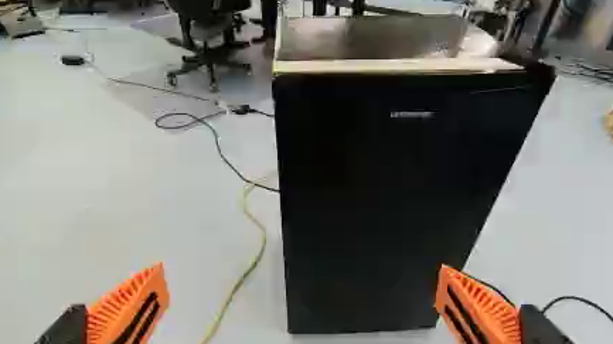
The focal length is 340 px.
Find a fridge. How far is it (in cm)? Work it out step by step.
Location: (401, 203)
Edges: (279, 176), (508, 172)
Apparent size = √((508 − 279)² + (176 − 172)²) = 229 px
Actual size ≈ 44.6 cm
Distance from the camera = focal length × actual size ÷ apparent size = 340 × 44.6 ÷ 229 = 66.2 cm
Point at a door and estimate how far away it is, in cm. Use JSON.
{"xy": [360, 152], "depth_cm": 61.3}
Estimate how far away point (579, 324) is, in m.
1.060
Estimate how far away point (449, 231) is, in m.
0.758
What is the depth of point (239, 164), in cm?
171.4
